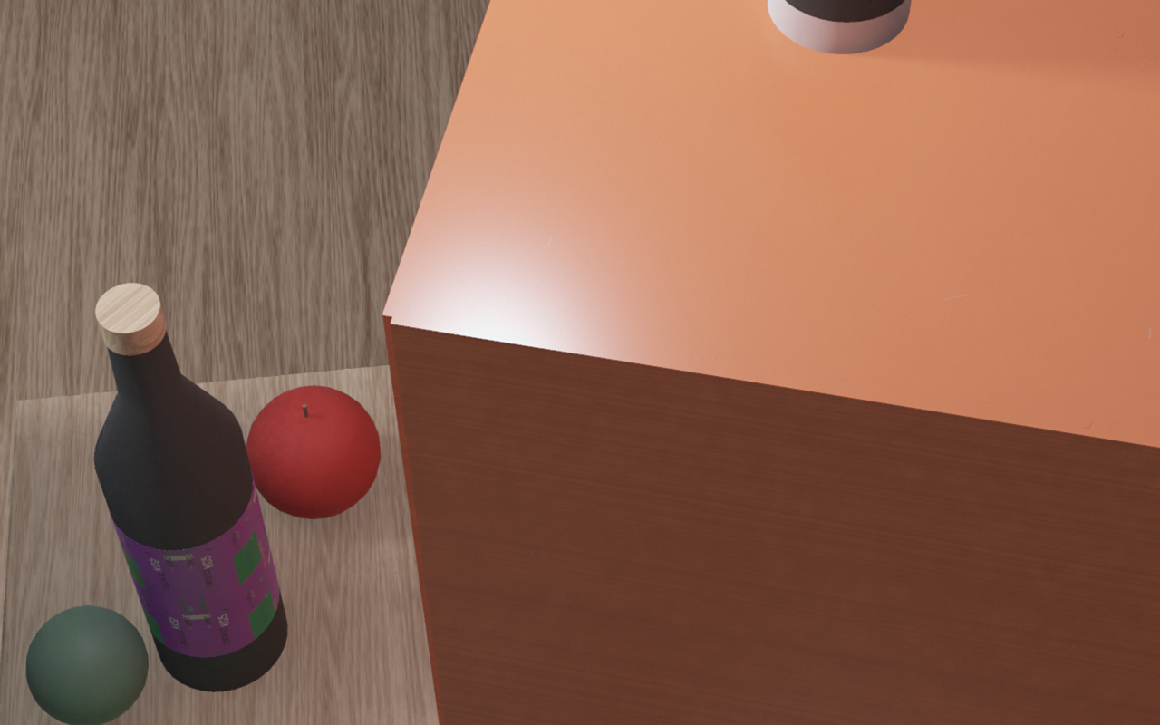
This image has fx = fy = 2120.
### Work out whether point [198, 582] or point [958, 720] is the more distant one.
Point [198, 582]

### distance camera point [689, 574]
Approx. 0.734 metres

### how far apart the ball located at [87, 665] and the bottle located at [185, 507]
Approx. 0.144 metres

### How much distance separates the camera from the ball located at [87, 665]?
Approx. 1.146 metres

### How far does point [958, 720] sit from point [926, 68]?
Approx. 0.238 metres

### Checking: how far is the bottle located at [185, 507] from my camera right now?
Approx. 1.058 metres

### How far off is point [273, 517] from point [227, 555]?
Approx. 0.170 metres

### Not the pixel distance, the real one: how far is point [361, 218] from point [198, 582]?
Approx. 1.424 metres

